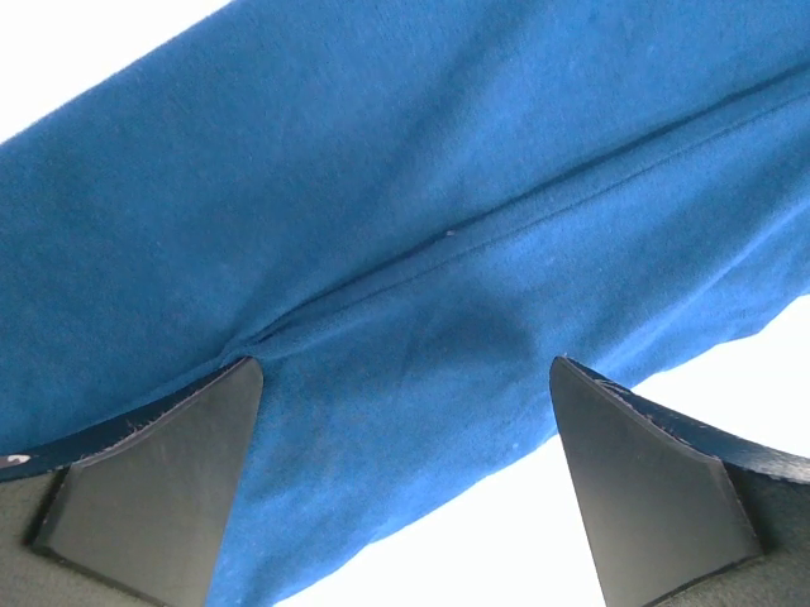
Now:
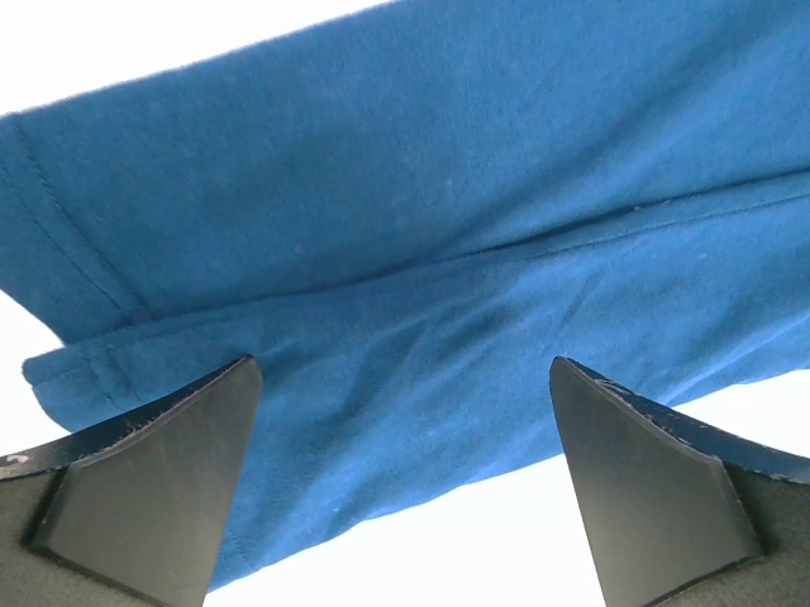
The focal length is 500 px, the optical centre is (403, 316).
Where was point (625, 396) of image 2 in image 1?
on the gripper
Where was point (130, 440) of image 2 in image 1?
on the gripper
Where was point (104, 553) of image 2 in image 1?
on the gripper
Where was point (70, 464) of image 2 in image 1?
on the gripper
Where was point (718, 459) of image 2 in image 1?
on the gripper
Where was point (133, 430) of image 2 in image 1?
on the gripper
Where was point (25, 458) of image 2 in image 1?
on the gripper
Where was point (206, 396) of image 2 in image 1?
on the gripper
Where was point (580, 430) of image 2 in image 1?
on the gripper
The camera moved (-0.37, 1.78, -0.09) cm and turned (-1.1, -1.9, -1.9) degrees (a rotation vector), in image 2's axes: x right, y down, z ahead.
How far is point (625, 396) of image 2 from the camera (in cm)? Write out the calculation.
Match in image 1: it moves with the camera, so can't triangulate
Depth by eye ≈ 10.9 cm
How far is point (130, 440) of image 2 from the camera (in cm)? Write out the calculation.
Match in image 1: it moves with the camera, so can't triangulate
Depth by eye ≈ 8.6 cm
